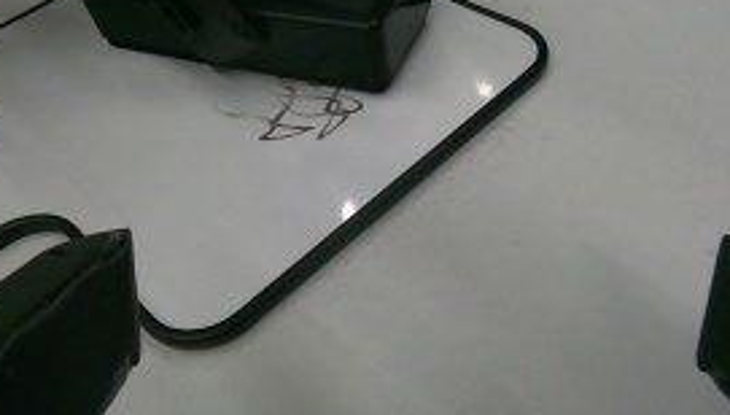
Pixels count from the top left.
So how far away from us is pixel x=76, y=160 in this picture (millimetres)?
Approximately 193 millimetres.
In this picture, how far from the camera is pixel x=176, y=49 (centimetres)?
Approximately 21.7 centimetres.
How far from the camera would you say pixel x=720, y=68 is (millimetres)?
Approximately 188 millimetres.
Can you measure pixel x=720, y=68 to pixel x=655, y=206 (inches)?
Approximately 2.5 inches.
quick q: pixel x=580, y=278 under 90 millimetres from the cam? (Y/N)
N.
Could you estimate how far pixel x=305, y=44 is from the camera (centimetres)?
Approximately 18.8 centimetres.
